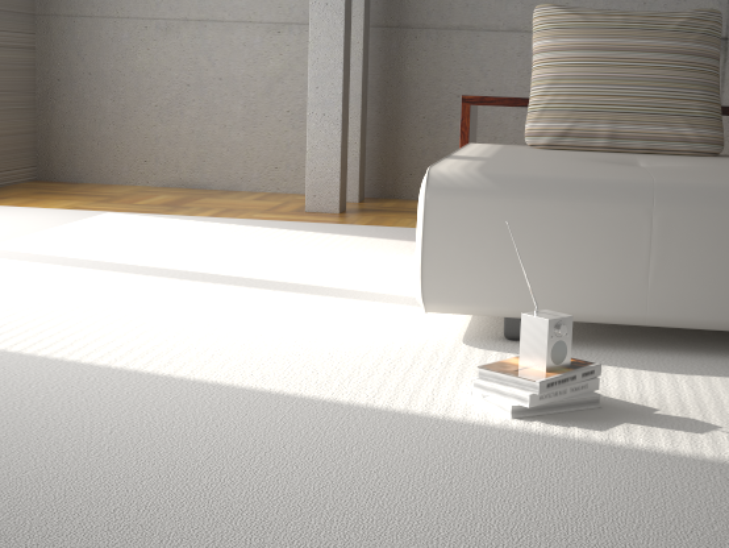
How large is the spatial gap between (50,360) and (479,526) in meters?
1.53

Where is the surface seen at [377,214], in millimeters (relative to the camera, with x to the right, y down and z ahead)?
(74, -344, 6659)

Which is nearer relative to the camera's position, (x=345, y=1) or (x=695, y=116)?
(x=695, y=116)

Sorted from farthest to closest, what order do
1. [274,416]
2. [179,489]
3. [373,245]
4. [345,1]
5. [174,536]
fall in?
[345,1] → [373,245] → [274,416] → [179,489] → [174,536]

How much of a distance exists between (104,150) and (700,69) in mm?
4438

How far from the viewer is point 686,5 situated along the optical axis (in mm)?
6984

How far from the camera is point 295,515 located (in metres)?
2.12

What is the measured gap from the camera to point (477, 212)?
341 cm

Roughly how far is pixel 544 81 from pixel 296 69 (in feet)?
10.1

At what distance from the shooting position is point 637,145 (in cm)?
453

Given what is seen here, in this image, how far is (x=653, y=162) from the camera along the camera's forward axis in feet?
13.7

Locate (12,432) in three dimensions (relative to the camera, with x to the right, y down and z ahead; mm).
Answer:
(-752, 339, 2559)

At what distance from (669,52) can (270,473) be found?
9.72ft

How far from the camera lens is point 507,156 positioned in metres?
4.13

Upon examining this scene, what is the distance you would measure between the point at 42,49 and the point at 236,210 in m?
2.10

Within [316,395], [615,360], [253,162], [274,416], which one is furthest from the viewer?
[253,162]

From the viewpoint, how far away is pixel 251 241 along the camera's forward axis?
5.44 metres

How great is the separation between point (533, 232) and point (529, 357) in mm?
660

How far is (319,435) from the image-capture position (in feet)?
8.47

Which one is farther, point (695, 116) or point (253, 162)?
point (253, 162)

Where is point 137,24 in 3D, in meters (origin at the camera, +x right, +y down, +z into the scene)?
(-1.47, -1.62, 7.61)

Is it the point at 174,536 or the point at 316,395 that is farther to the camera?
the point at 316,395

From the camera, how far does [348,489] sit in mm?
2255
